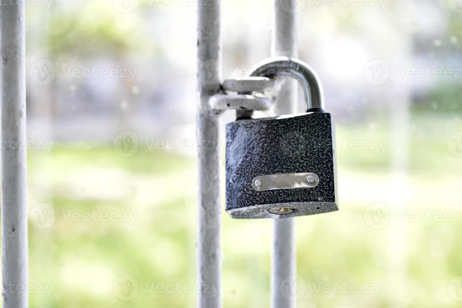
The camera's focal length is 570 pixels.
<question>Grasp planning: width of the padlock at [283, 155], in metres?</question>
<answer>Maybe 0.059 metres.</answer>
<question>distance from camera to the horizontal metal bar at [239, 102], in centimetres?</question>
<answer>About 31.3 centimetres.</answer>
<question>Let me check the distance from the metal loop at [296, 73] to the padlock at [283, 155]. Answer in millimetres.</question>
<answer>approx 50 millimetres</answer>
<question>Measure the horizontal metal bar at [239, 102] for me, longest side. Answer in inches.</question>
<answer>That's around 1.4 inches.</answer>
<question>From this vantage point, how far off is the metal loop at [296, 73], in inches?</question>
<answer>The metal loop at [296, 73] sits about 12.4 inches away.</answer>
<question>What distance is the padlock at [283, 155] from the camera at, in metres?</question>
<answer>Approximately 0.295 metres.</answer>
